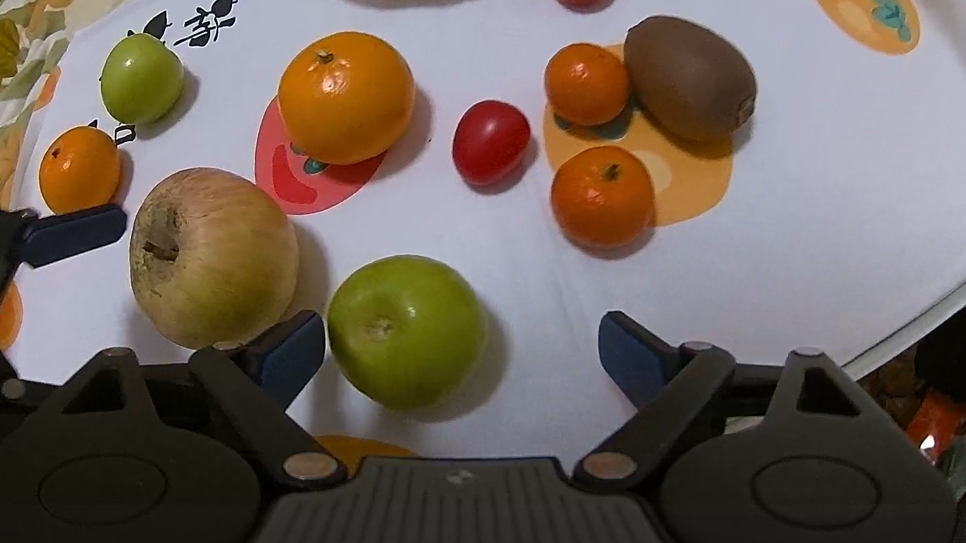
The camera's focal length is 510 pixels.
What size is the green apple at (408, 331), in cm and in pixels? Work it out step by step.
Physical span ≈ 5.1 cm
Endpoints: (351, 274), (461, 384)
Apparent span = √((461 - 351)² + (384 - 274)²) = 156 px
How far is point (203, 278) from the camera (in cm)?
15.8
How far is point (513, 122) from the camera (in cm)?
20.2
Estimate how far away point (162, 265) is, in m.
0.163
